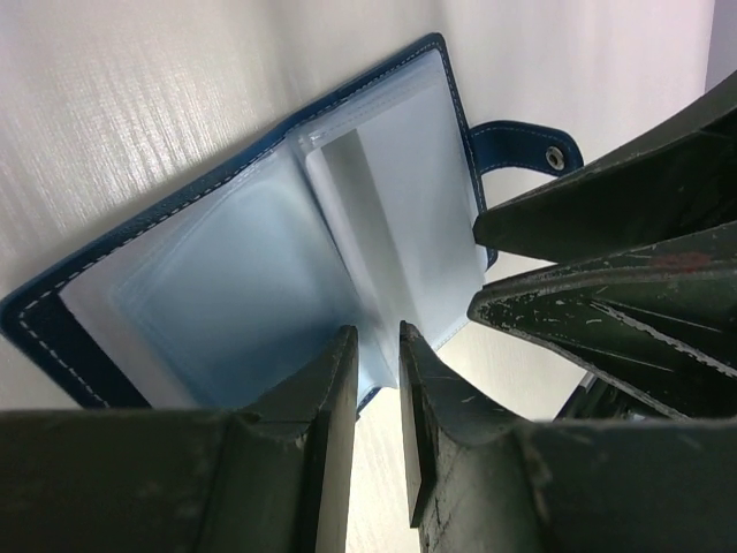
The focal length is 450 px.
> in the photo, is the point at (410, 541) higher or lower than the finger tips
lower
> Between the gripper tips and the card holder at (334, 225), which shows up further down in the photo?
the gripper tips
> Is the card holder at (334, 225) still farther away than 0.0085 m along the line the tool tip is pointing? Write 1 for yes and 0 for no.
1
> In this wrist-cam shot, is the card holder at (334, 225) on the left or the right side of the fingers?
left
